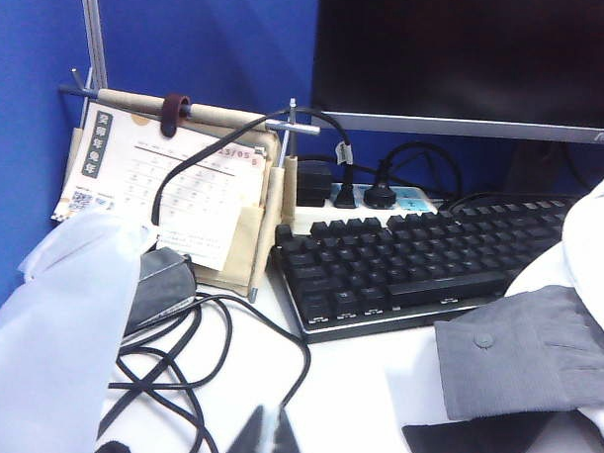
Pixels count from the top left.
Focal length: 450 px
Operator: Say the depth of the black mechanical keyboard at 404,261. Answer in a sentence.
Robot: I'd say 16.1 in.
Operator: How far from the camera would you say the beige desk calendar at 176,191 is? Tell me briefly.
Robot: Estimated at 15.8 in.
Operator: Camera distance of the surface at 58,160? Tell me briefly.
Robot: 16.6 in or so.
Operator: Could you figure out which of the surface at 583,293 and the white power strip at 413,204 is farther away? Tell me briefly.
Robot: the white power strip at 413,204
